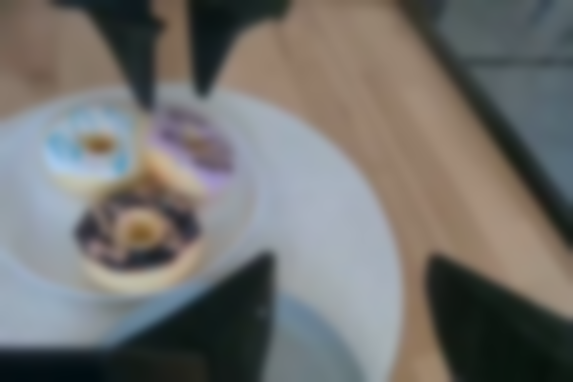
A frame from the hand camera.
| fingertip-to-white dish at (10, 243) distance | 10.3 inches |
